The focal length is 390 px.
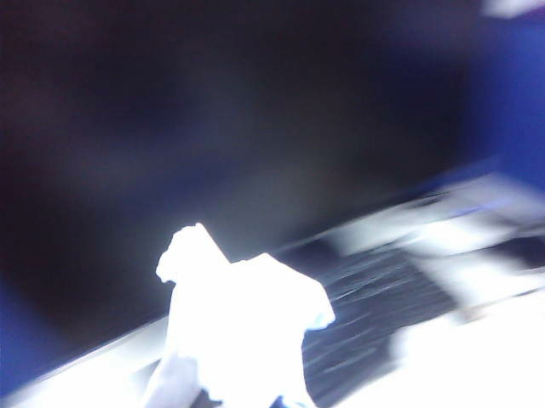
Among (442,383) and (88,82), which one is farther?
(442,383)

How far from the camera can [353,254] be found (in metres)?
0.58

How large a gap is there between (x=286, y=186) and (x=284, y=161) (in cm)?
2.9

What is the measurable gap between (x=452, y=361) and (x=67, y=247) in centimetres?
42.6

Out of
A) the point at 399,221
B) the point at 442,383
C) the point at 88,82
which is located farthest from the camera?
the point at 399,221

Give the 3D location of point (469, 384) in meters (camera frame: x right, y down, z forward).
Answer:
(0.211, 0.200, 0.431)

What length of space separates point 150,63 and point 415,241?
1.564 feet

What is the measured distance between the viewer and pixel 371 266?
548mm

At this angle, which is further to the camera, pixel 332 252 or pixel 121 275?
pixel 332 252

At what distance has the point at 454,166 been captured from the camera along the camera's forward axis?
53.8cm

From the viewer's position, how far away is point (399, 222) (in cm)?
65.0

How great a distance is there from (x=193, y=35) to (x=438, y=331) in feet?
1.41

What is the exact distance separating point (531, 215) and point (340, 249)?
317mm

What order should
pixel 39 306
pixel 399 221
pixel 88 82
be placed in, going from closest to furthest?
pixel 88 82
pixel 39 306
pixel 399 221

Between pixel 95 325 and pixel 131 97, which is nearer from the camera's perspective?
pixel 131 97

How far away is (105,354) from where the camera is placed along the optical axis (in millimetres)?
536

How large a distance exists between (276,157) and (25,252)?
0.23 metres

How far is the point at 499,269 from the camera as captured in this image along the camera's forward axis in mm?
549

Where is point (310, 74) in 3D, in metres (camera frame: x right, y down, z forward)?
(0.028, -0.118, 0.348)

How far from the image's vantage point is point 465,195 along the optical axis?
0.69 meters

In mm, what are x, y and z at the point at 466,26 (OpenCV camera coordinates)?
(204, -195, 424)

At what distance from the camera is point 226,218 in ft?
1.27

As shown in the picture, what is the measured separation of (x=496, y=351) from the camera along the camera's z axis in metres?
0.46
